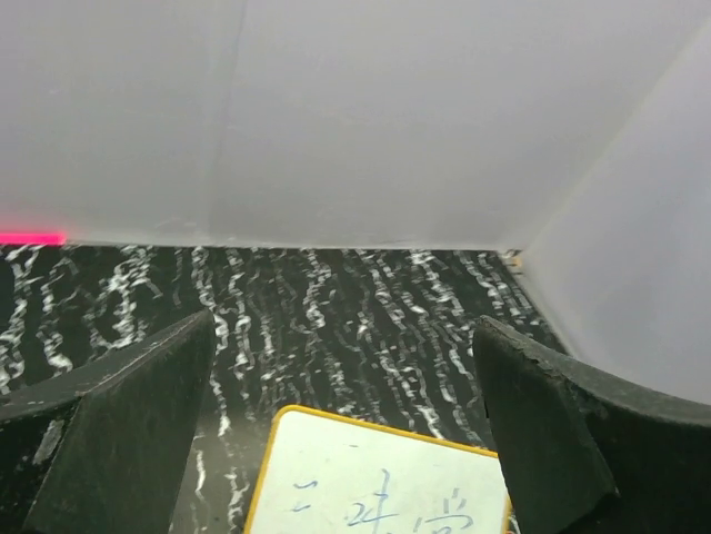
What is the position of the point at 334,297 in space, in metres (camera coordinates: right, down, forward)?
(-0.024, 0.052, 0.825)

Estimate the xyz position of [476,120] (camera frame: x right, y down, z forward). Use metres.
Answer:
(0.242, -0.281, 0.818)

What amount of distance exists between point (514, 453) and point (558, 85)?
2.855 ft

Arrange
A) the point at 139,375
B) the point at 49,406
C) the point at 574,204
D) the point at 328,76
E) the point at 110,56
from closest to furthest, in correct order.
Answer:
the point at 49,406 < the point at 139,375 < the point at 110,56 < the point at 328,76 < the point at 574,204

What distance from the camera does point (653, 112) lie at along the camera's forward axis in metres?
0.846

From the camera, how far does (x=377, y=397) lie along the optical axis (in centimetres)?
69.5

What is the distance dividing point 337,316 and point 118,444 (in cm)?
70.5

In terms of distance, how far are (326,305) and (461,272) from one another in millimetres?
365

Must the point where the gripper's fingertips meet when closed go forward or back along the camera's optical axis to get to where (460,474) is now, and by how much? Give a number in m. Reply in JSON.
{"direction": "forward", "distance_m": 0.360}

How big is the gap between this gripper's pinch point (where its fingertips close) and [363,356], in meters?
0.611

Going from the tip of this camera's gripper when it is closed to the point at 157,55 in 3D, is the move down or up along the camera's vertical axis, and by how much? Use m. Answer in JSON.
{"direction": "up", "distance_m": 0.314}

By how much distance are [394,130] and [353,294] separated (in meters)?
0.312

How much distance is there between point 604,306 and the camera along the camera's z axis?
91.3 cm

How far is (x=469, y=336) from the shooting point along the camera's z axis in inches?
33.78

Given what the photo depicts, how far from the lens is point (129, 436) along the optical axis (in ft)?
0.305

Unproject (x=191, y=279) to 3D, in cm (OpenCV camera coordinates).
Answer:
(-26.9, 1.7, 75.0)

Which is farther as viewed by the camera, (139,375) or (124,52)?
(124,52)

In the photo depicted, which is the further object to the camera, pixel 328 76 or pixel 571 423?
pixel 328 76

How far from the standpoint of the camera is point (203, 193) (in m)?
0.762

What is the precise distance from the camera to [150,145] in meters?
0.677

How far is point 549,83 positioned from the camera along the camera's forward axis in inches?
31.43

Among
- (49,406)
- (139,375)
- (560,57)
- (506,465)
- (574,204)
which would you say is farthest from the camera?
(574,204)

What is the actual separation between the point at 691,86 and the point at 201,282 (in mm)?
951

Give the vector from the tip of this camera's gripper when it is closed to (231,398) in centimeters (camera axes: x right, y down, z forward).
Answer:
(-16.4, 16.5, 47.1)

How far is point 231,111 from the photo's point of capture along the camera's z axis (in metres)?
0.678

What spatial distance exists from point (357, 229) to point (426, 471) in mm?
535

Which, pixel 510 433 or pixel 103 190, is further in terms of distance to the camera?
pixel 103 190
